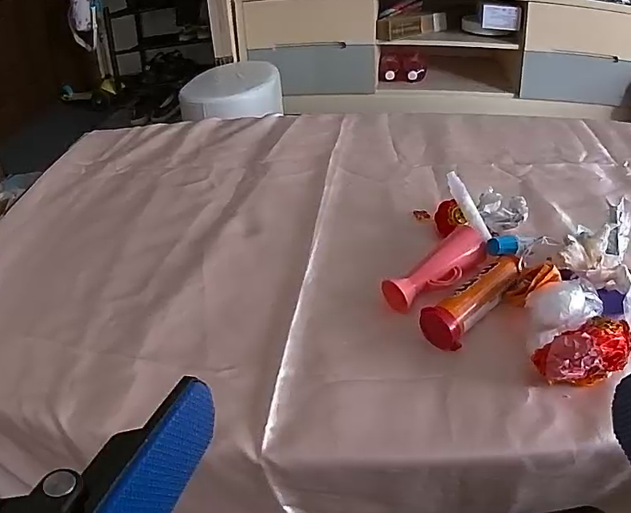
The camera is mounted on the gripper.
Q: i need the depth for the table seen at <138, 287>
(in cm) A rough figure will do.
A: 42 centimeters, roughly.
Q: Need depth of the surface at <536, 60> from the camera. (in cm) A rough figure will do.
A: Close to 146 centimeters.
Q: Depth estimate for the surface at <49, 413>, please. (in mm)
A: Around 315 millimeters.
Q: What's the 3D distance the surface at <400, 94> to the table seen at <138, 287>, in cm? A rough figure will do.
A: About 144 centimeters apart.
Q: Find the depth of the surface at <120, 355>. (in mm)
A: Depth: 356 millimeters.
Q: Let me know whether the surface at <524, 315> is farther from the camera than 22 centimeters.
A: Yes
